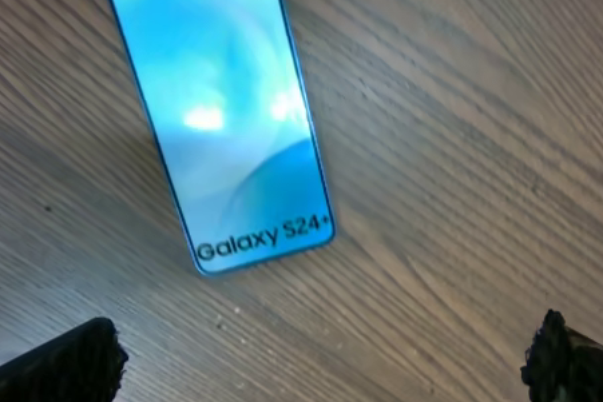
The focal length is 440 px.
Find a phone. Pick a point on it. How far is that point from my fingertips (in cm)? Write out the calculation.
Where the fingertips would meet: at (328, 344), depth ≈ 9.5 cm
Phone: at (199, 11), depth ≈ 19.7 cm
Forward = object depth - fingertip depth = 19.7 - 9.5 = 10.2 cm
Right of the fingertips ≈ -6.0 cm
Down from the fingertips ≈ -11.6 cm
Distance = √(forward² + right² + down²) = √(10.2² + (-6.0)² + (-11.6)²) = 16.6 cm
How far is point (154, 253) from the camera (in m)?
0.226
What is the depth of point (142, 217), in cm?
22.1
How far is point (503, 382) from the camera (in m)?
0.289
